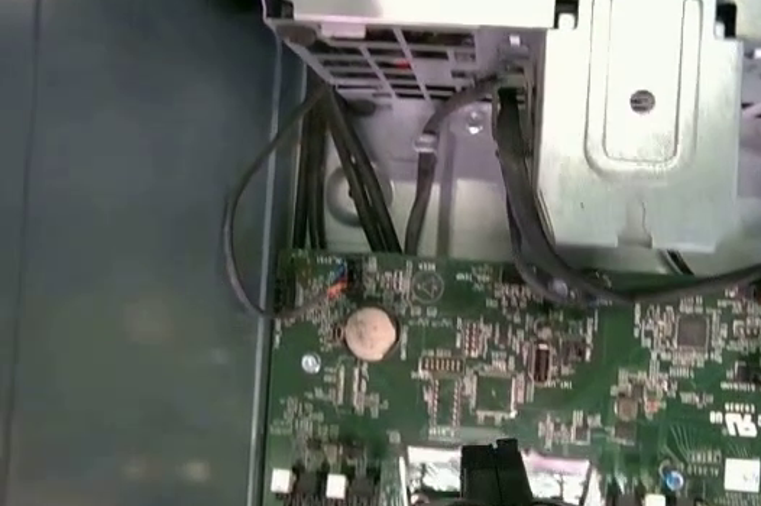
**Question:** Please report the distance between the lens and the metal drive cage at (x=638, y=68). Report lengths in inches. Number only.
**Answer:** 5.5

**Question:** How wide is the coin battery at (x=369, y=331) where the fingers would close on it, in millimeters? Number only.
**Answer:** 20

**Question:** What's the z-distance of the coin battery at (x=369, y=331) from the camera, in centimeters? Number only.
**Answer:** 21.9

